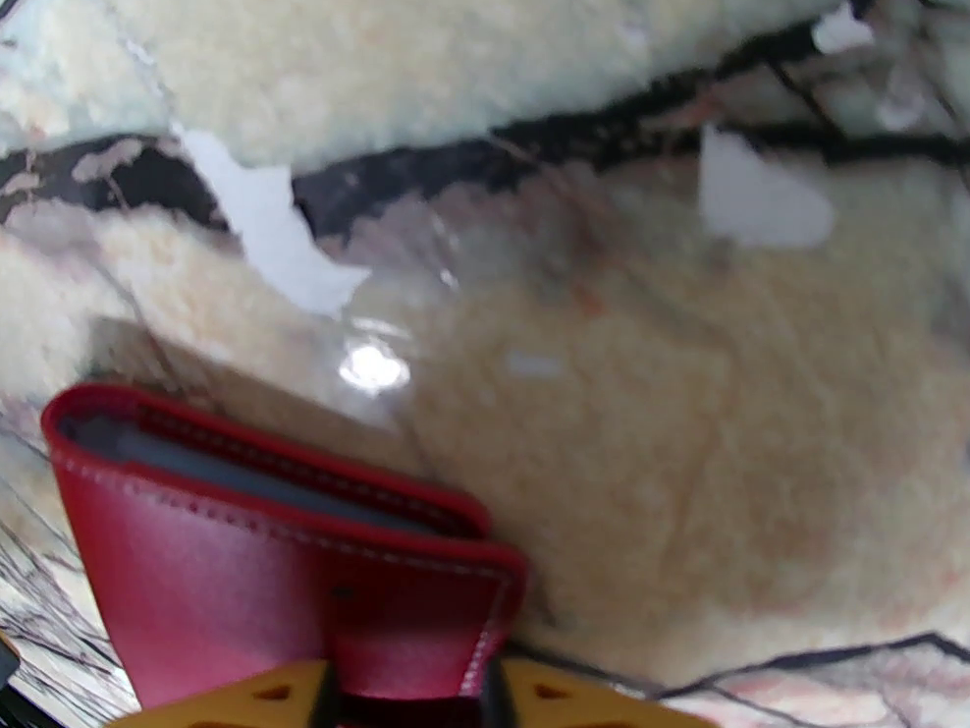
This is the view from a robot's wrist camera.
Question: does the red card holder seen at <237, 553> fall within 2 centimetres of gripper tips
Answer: No

